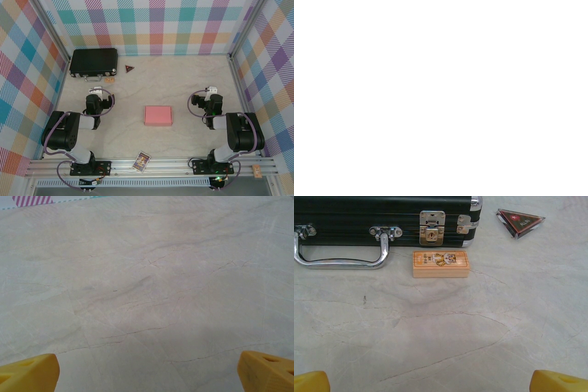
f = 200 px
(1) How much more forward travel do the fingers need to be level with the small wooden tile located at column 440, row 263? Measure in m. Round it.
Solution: 0.14
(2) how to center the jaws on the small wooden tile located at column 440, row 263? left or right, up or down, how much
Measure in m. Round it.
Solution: 0.01 right / 0.02 up
